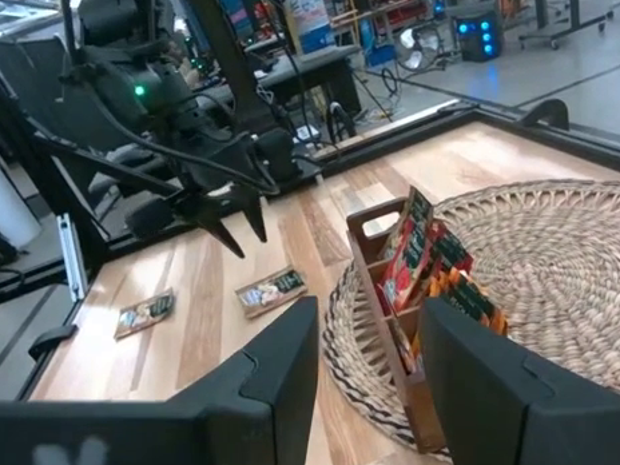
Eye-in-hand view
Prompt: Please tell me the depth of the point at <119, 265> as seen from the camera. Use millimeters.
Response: roughly 750 mm

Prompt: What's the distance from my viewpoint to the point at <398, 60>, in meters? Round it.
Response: roughly 5.12 m

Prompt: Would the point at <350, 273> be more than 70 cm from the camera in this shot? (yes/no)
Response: no

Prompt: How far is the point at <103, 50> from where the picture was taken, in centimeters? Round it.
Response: roughly 35 cm

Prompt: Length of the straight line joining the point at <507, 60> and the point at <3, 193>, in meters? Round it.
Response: roughly 4.83 m

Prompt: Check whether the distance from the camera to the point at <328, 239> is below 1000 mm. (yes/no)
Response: yes

